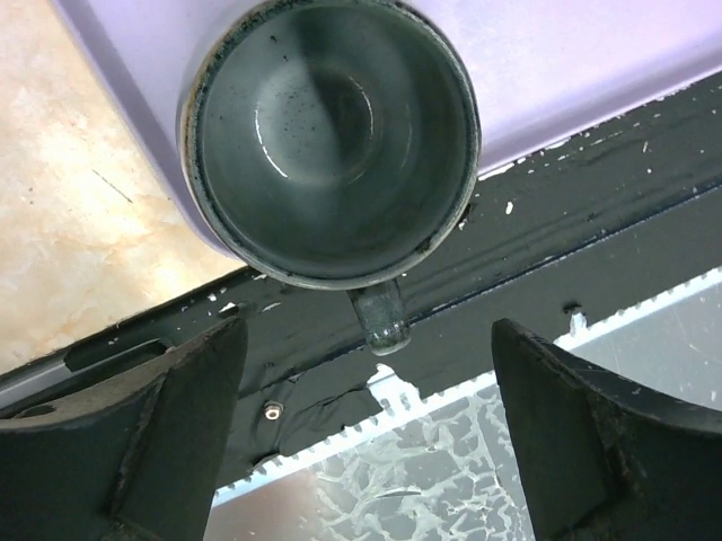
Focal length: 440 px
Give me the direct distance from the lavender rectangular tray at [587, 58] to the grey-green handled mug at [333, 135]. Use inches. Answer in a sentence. A string stretched from the lavender rectangular tray at [587, 58] to the grey-green handled mug at [333, 135] would measure 4.9 inches.
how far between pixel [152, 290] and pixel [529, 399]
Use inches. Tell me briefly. distance from pixel [152, 290] to pixel [529, 399] is roughly 7.1 inches
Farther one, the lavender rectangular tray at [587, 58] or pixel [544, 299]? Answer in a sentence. Between the lavender rectangular tray at [587, 58] and pixel [544, 299], the more distant from the lens is pixel [544, 299].
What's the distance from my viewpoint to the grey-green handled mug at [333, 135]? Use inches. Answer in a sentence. The z-distance from the camera to the grey-green handled mug at [333, 135] is 7.3 inches.
